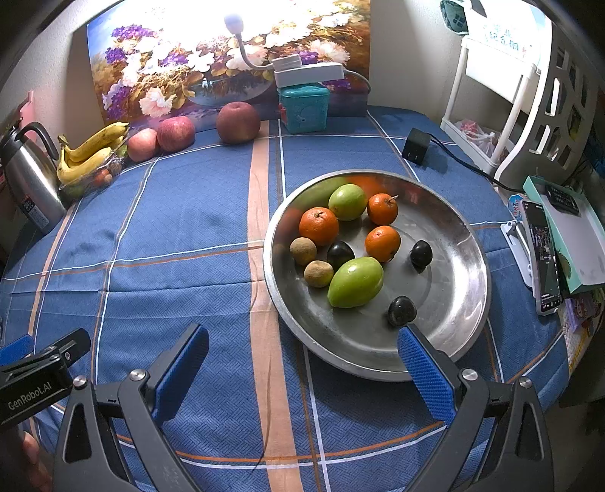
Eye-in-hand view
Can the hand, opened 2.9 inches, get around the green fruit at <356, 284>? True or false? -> true
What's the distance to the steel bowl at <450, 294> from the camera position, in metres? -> ~0.207 metres
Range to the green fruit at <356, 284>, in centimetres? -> ~18.3 centimetres
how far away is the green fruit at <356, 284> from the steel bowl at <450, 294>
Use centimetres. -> ~11.7 centimetres
